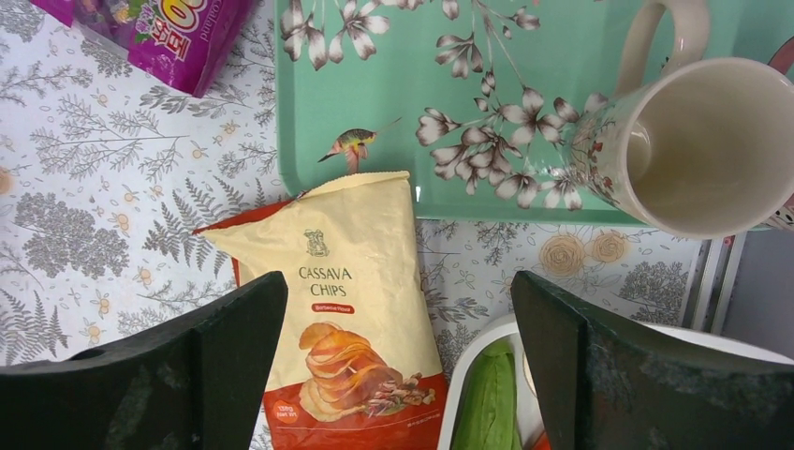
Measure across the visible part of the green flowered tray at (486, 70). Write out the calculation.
True size ≈ 26.1 cm
Opposite edges: (277, 112), (580, 112)
Apparent size = 580 − 277 = 303 px
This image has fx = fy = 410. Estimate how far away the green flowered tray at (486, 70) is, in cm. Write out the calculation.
Depth = focal length × true size ÷ apparent size = 410 × 26.1 ÷ 303 = 35.3 cm
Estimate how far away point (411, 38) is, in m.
0.344
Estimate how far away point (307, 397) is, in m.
0.390
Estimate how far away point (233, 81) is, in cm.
37.1
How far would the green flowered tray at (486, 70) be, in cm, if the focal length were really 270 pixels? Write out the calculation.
Depth = focal length × true size ÷ apparent size = 270 × 26.1 ÷ 303 = 23.3 cm
